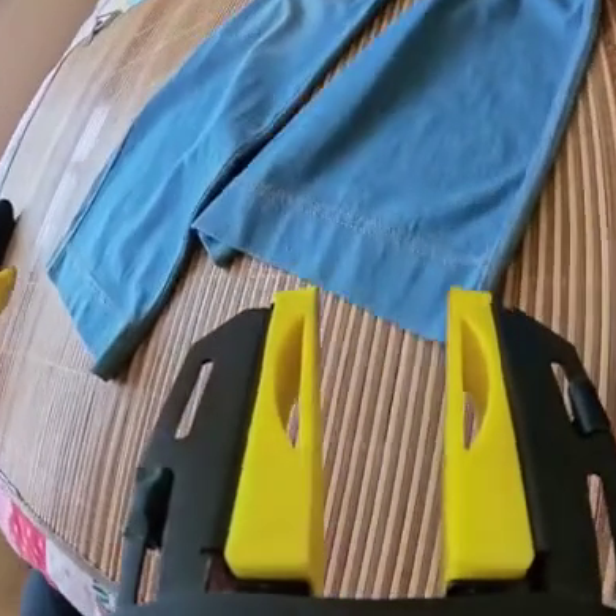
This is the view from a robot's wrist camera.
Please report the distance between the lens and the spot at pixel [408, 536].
about 17.1 centimetres
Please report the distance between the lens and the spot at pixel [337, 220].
about 24.5 centimetres
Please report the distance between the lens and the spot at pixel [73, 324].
about 38.6 centimetres
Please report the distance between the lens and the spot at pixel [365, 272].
about 22.5 centimetres
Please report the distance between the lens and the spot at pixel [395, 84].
about 25.6 centimetres
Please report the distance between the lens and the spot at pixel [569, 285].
about 16.9 centimetres
